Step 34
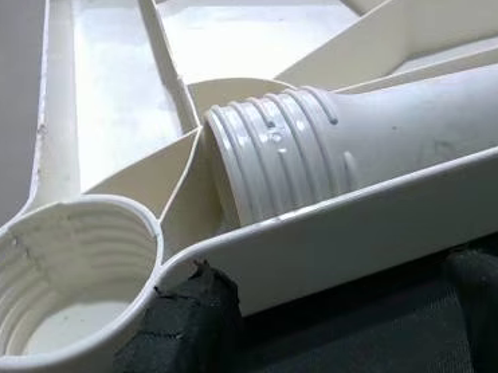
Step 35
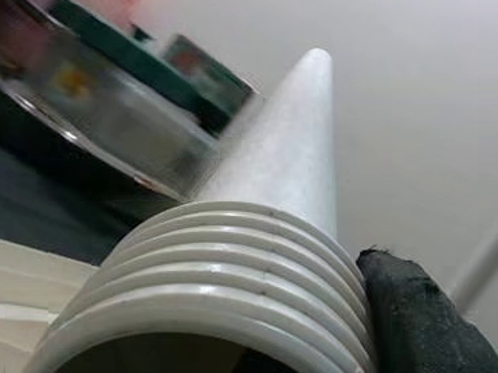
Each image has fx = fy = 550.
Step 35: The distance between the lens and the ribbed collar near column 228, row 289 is 0.065 m.
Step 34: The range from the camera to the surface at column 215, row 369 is 0.084 m.
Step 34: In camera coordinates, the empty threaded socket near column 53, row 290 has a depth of 0.171 m.
